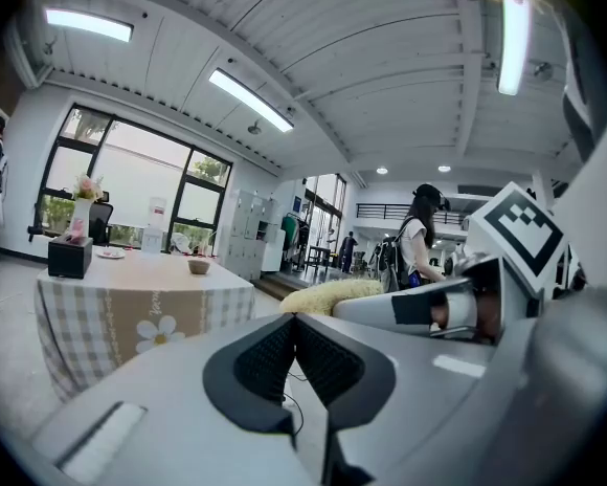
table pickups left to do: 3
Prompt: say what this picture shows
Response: a wide-angle view past a pair of black gripper fingers into a bright indoor room with a table, lockers and people in the background.

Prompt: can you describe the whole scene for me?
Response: it's a big white room with strip lights on the ceiling and large dark-framed windows, seen through a fisheye camera with black gripper fingers up front. on the left there's a table with a checked cloth holding flowers, a dark box and some dishes. on the right someone in a black cap with a backpack stands near a black and white square marker, with lockers and a railing further back.

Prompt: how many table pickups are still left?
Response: 3 pickups left

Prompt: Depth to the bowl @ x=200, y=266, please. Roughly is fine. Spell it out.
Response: sixty-four centimetres

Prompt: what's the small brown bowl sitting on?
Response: the small brown bowl is on the table with the checked, flower-patterned tablecloth.

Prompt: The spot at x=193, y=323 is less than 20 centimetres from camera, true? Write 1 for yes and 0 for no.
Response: 0

